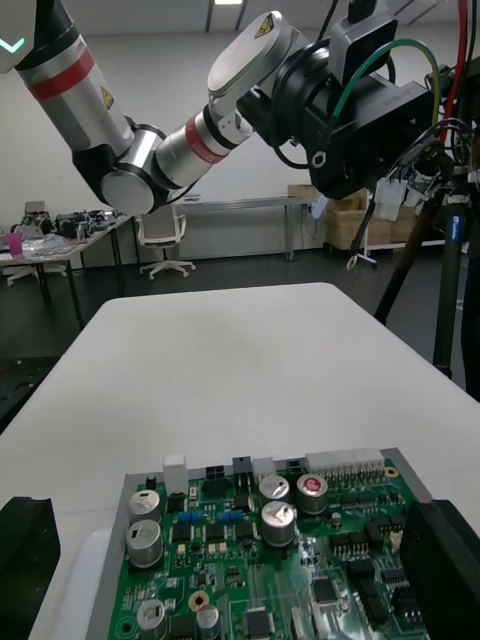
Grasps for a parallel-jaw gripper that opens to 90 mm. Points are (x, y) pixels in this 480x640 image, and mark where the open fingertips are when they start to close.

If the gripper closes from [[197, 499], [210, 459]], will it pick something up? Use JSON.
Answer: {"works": false, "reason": "slips"}

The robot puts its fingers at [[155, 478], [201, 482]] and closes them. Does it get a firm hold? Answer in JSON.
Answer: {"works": true}

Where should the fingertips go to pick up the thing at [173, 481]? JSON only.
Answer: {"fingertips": [[171, 505], [192, 464]]}

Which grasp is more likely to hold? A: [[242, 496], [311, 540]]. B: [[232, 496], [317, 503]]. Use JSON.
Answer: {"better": "A", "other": "blocked"}

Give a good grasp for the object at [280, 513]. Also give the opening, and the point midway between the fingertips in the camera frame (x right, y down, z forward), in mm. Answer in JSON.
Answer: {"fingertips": [[267, 470], [281, 576]], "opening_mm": 73, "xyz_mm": [23, 112, 224]}

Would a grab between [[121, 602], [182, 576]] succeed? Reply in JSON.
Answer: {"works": false, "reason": "misses"}

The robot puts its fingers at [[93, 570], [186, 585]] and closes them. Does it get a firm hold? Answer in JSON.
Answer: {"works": false, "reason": "slips"}

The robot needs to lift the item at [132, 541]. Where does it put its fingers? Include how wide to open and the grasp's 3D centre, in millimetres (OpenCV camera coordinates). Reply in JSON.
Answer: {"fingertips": [[102, 547], [191, 554]], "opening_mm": 50, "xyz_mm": [-47, 123, 208]}

